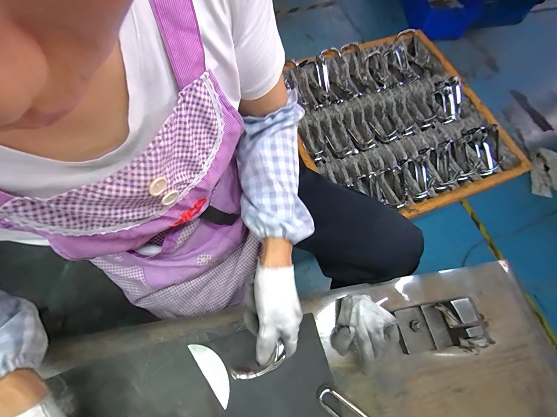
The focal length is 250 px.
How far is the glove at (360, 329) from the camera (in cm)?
37.7
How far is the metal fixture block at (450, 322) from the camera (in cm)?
37.6
